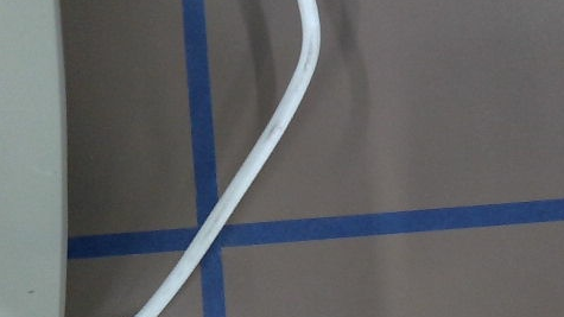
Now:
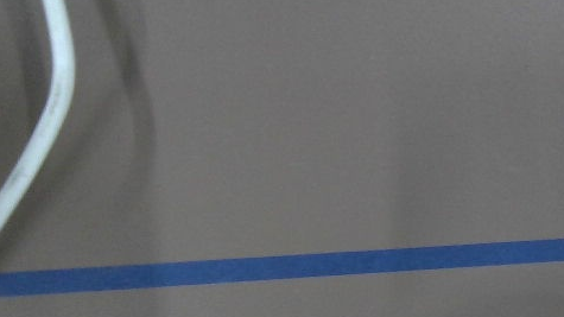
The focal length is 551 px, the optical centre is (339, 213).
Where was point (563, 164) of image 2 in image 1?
out of view
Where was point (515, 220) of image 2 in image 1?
out of view
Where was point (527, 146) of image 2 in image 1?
out of view
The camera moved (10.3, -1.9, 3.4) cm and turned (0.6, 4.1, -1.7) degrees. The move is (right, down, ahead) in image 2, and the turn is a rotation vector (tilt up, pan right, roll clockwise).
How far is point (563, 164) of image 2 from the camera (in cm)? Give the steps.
Match in image 1: out of view, so can't triangulate
Estimated depth ≈ 24.2 cm
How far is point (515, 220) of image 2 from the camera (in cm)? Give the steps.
Match in image 1: out of view, so can't triangulate
Estimated depth ≈ 24.0 cm
